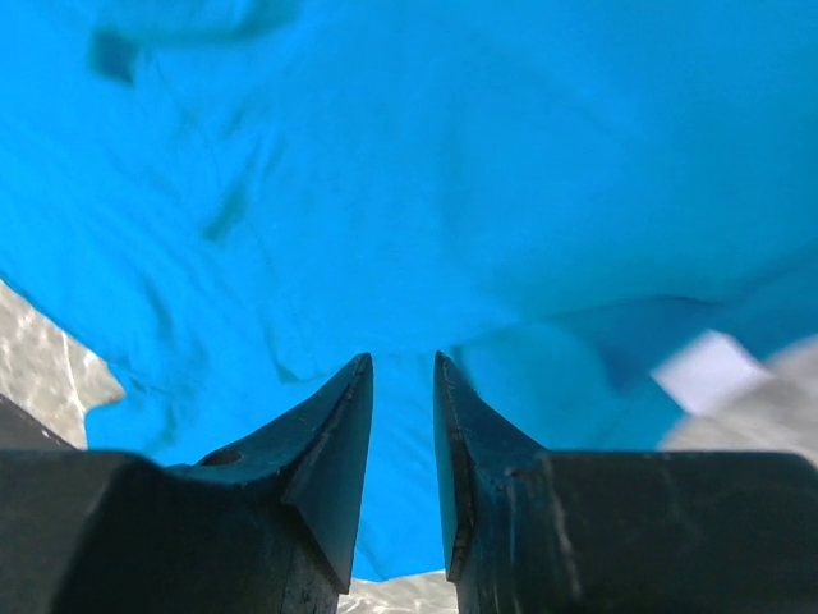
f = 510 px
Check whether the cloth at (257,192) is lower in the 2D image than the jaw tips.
No.
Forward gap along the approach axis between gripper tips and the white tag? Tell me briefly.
Something like 8 mm.
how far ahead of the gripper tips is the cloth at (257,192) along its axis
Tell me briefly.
About 87 mm along the axis.
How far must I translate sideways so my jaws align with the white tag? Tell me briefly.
Around 102 mm right.
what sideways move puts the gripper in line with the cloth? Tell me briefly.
62 mm left, more or less.
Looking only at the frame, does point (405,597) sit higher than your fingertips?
No.
